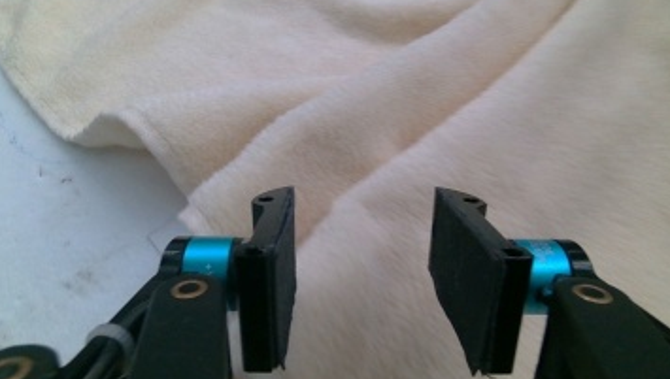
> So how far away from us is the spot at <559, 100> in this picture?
approx. 21.3 cm
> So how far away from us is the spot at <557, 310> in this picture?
approx. 6.8 cm
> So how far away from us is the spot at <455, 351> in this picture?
approx. 12.8 cm
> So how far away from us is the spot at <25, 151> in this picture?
approx. 19.5 cm
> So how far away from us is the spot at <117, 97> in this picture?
approx. 21.9 cm
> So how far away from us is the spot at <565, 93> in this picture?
approx. 21.7 cm
